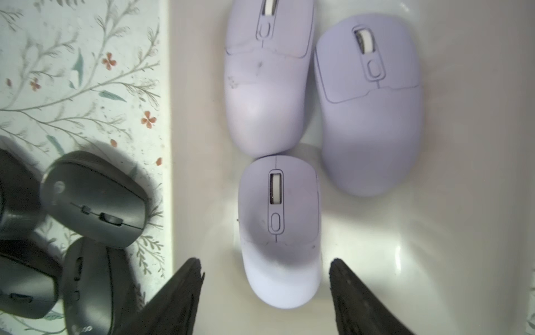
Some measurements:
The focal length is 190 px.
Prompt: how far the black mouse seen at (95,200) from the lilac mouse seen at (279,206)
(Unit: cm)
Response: 15.2 centimetres

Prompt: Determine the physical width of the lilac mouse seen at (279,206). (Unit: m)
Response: 0.051 metres

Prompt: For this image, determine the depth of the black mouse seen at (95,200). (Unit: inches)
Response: 6.0 inches

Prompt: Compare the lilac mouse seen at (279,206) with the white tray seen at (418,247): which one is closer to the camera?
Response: The lilac mouse

